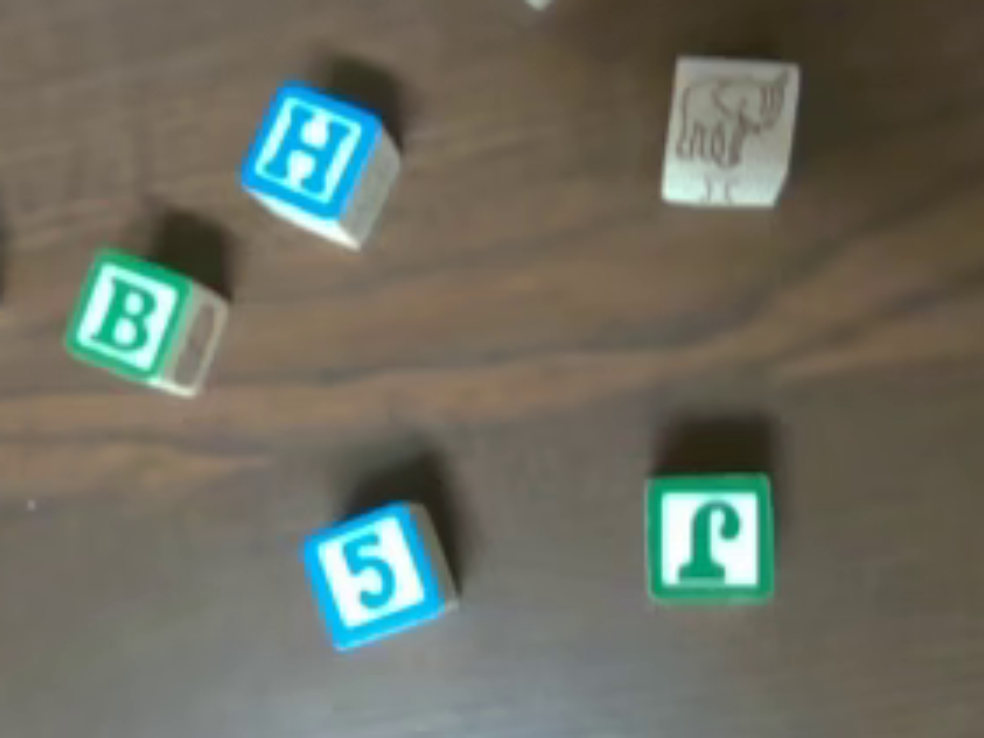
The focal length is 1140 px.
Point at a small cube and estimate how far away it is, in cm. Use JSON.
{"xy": [737, 96], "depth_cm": 28.1}
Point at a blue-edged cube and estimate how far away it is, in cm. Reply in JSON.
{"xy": [323, 155], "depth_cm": 29.9}
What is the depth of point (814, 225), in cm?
30.6
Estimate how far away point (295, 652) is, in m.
0.325
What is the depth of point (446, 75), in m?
0.325
